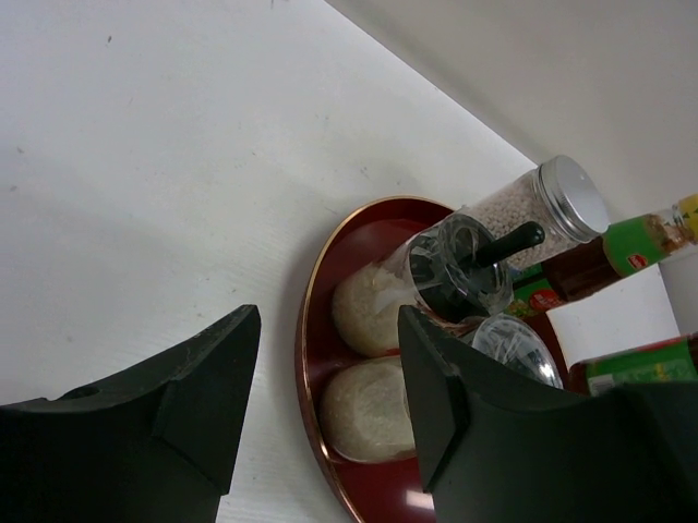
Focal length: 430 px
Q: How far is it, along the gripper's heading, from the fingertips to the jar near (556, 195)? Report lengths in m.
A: 0.112
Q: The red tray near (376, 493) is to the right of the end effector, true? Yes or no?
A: Yes
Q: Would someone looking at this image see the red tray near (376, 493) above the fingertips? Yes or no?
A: No
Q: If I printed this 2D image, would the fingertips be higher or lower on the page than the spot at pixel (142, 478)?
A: Higher
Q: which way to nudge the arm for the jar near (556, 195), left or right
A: right
